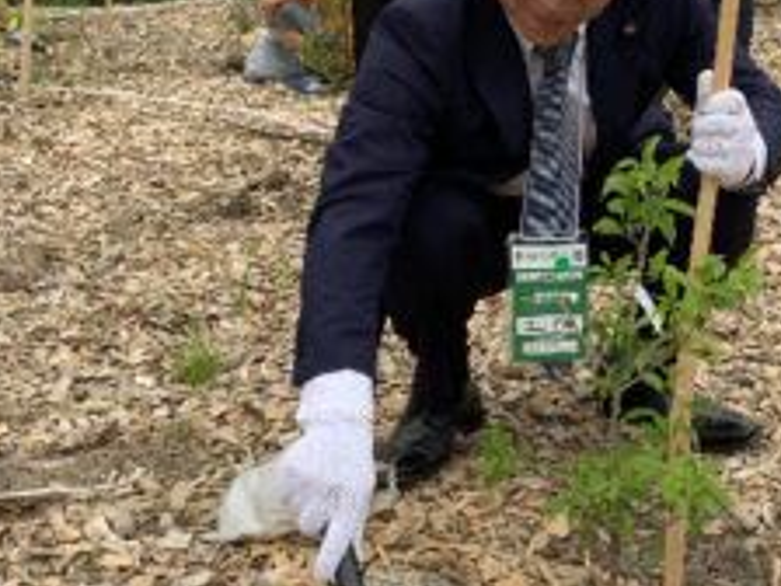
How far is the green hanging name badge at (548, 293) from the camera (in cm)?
202.3
